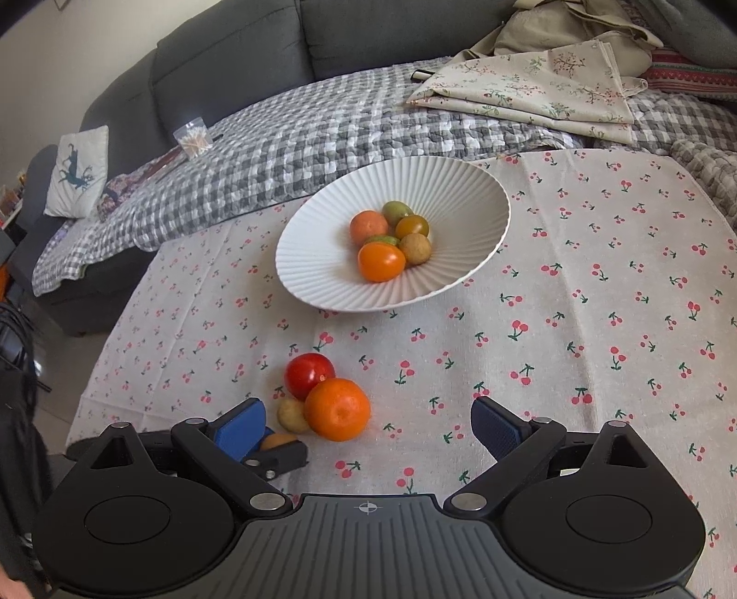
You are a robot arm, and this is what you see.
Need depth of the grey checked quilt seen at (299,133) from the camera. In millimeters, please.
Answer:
453mm.
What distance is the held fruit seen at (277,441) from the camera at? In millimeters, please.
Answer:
206mm.
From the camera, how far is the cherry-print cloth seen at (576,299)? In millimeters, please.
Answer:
228mm.
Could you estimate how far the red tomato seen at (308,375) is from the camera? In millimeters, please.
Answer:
234mm.
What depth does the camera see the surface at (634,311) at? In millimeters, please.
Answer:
202mm.
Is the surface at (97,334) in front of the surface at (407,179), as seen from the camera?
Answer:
No.
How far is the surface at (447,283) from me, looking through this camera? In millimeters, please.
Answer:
227mm.
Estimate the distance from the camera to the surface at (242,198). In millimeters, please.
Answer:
461mm.
